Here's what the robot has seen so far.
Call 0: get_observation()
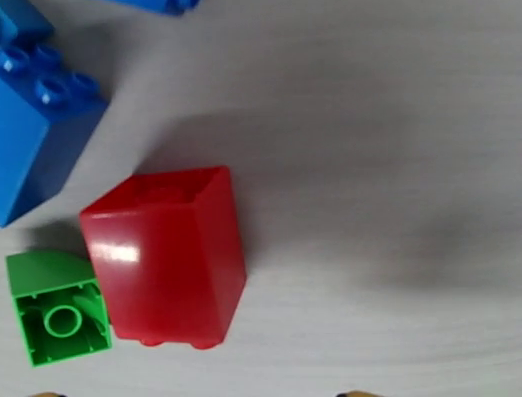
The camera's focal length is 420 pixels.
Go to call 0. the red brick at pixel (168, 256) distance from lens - 9.4 centimetres.
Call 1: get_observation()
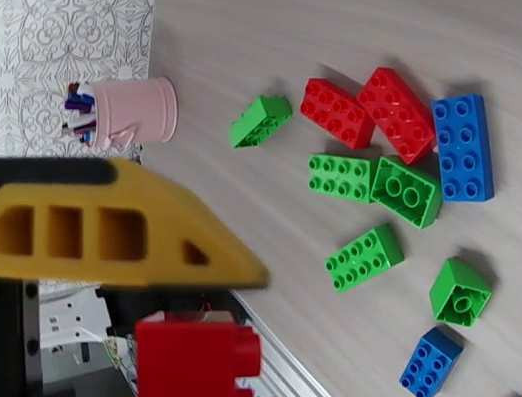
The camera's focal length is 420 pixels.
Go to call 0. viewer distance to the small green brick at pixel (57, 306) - 12.0 centimetres.
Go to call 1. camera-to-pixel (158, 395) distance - 7.2 centimetres.
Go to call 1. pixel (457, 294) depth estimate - 24.8 centimetres.
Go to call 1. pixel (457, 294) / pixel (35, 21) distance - 65.2 centimetres.
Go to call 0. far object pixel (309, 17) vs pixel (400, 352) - Pixel (400, 352).
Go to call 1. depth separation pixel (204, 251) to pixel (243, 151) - 37.1 centimetres.
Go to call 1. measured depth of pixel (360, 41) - 30.3 centimetres.
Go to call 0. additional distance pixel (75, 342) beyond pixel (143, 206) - 3.8 centimetres.
